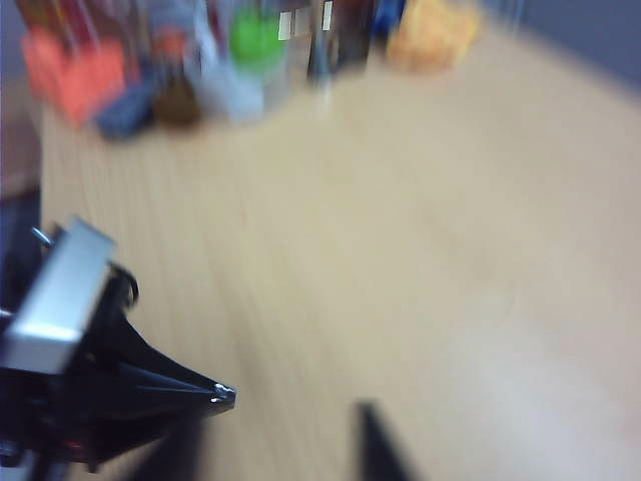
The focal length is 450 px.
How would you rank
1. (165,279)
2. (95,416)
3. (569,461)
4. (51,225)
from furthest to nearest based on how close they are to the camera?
(51,225) > (165,279) > (569,461) > (95,416)

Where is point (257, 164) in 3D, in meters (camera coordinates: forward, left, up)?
(0.631, 0.095, 0.103)

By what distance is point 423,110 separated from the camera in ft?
2.290

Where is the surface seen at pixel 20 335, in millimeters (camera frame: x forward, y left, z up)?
(179, 120, -38)

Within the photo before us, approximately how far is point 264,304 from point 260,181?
8.01 inches

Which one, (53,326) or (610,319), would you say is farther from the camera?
(610,319)

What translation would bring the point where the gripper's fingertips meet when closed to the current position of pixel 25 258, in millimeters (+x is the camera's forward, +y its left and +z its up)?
(102, 121, 29)

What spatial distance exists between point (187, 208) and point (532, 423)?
1.435 ft

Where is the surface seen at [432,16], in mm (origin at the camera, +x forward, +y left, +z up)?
(787, -182, 383)

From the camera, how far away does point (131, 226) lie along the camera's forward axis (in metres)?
0.556

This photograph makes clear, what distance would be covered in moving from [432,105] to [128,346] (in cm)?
58.6

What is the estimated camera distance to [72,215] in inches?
22.75

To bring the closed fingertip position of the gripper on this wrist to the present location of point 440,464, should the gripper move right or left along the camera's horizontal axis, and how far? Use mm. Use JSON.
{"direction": "right", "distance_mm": 95}

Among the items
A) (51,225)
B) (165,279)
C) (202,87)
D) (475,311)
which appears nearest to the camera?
(475,311)

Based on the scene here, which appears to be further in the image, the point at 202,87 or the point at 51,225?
the point at 202,87

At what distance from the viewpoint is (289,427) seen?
37.0cm

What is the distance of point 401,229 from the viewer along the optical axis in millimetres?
521

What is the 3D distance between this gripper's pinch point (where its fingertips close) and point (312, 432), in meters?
0.295

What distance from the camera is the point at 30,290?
0.187m

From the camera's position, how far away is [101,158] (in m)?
0.666

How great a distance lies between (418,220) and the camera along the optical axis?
530 mm

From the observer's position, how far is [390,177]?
0.589 meters

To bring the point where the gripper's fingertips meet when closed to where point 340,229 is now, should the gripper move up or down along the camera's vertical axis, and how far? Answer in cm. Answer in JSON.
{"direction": "up", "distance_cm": 4.8}

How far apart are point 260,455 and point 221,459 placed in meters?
0.030

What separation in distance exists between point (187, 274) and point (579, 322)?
392mm

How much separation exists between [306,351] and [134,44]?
0.602 m

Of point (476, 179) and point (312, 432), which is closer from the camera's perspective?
point (312, 432)
